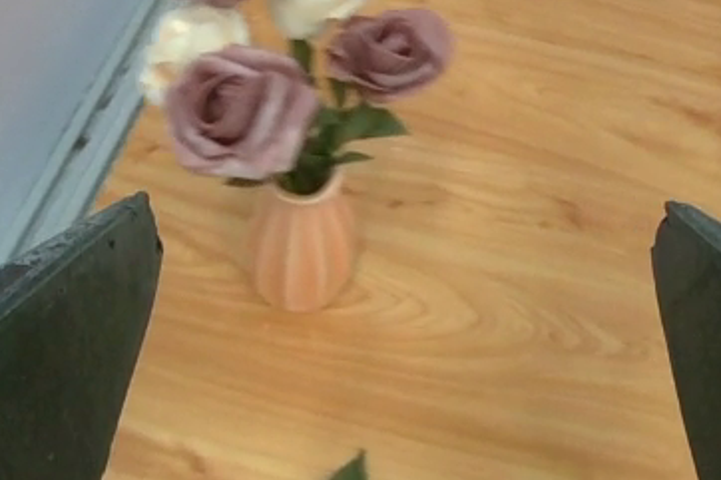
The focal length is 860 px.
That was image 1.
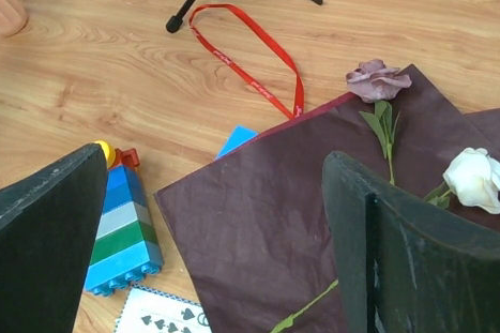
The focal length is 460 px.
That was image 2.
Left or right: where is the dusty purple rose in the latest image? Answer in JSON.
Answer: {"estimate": "right"}
